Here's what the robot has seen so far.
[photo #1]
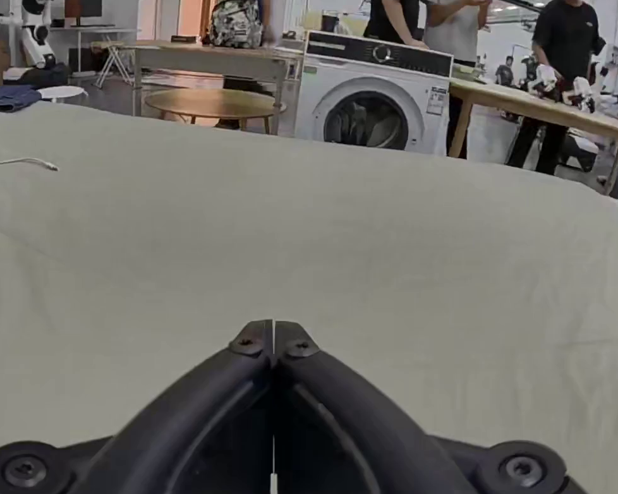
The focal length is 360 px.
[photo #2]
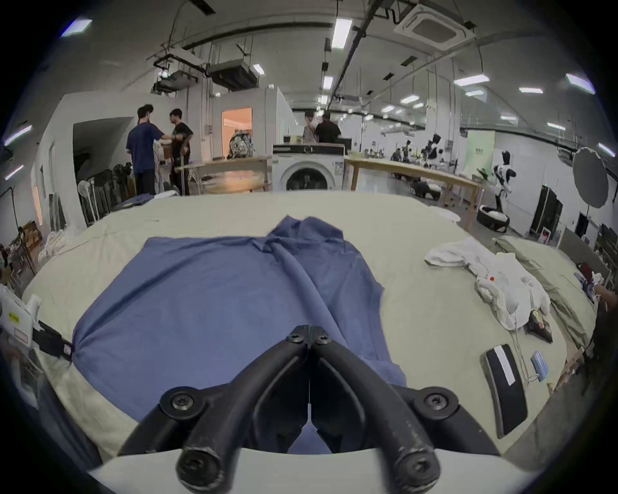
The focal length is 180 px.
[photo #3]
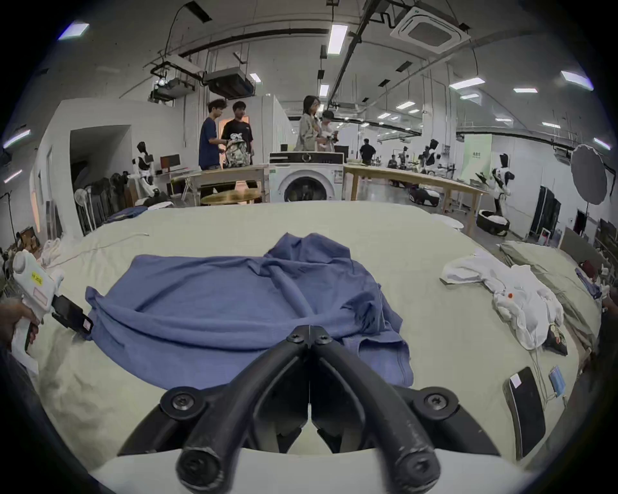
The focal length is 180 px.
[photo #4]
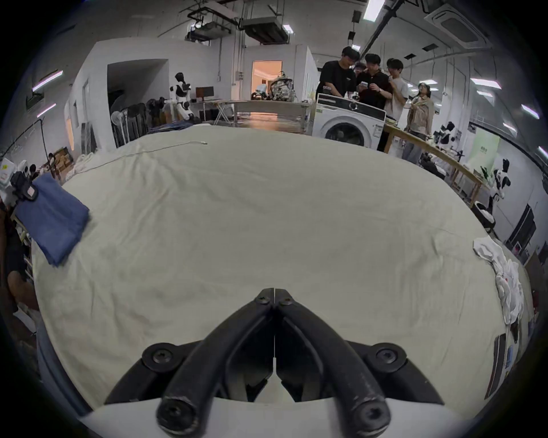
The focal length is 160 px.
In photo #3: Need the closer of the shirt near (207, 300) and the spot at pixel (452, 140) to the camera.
The shirt near (207, 300)
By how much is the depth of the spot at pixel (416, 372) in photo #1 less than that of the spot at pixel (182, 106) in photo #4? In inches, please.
92.2 inches
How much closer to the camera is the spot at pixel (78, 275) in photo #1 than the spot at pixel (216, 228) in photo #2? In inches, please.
7.9 inches
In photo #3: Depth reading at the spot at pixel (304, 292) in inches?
12.8 inches
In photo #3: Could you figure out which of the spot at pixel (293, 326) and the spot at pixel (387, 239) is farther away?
The spot at pixel (387, 239)
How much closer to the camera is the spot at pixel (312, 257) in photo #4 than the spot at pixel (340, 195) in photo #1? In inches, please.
15.8 inches
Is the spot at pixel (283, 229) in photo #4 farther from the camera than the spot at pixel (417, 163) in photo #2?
No
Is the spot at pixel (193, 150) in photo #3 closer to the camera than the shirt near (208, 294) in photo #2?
No
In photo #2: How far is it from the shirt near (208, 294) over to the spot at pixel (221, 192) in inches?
61.1 inches
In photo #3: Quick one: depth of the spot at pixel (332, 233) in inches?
22.1 inches
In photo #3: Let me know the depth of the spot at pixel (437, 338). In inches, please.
8.6 inches
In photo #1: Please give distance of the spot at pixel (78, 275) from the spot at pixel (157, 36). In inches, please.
261.0 inches
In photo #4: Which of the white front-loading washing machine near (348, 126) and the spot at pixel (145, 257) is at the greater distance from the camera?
The white front-loading washing machine near (348, 126)
